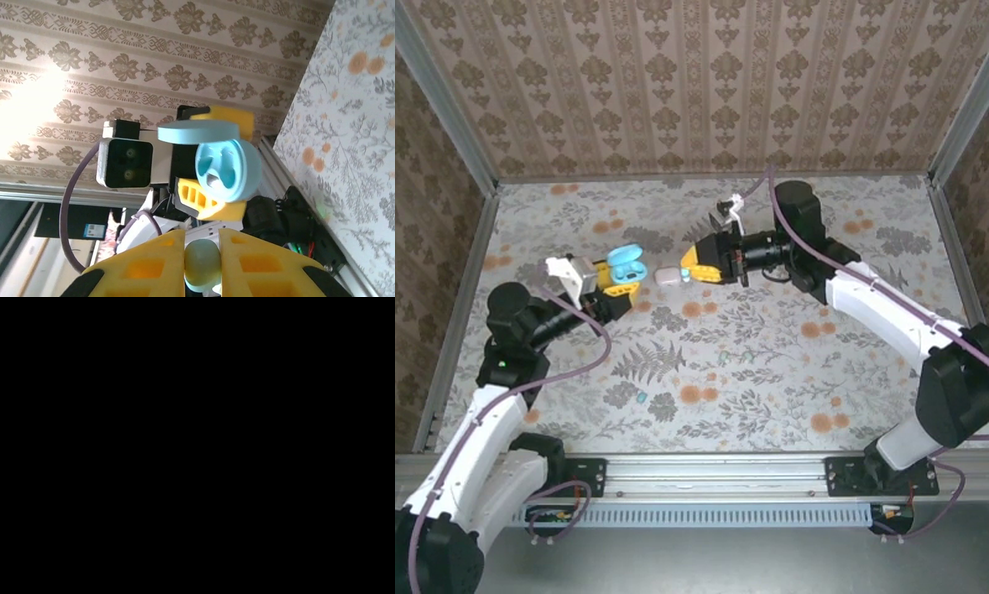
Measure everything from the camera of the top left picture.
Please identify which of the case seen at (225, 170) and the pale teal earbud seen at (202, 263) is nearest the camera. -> the pale teal earbud
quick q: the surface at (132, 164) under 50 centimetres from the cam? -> yes
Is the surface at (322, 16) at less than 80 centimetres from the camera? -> yes
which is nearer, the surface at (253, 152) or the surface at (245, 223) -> the surface at (253, 152)
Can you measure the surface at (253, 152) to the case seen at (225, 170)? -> 2.3 centimetres
